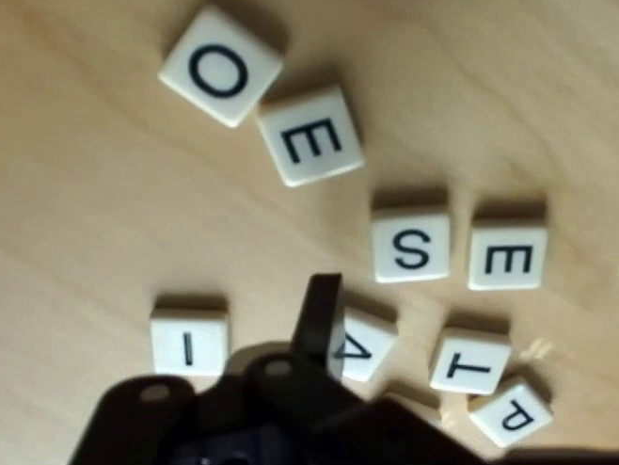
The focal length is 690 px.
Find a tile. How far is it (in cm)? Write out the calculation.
Location: (220, 70)
Edge pixels: (181, 39), (261, 97)
Size in the image = sqrt((261 - 181)^2 + (97 - 39)^2) = 99 px
Physical size ≈ 1.8 cm
Depth = focal length * physical size / size in the image = 690 * 1.8 / 99 = 12.5 cm
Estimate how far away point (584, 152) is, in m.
0.156
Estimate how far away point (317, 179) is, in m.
0.150
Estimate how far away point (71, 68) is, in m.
0.137
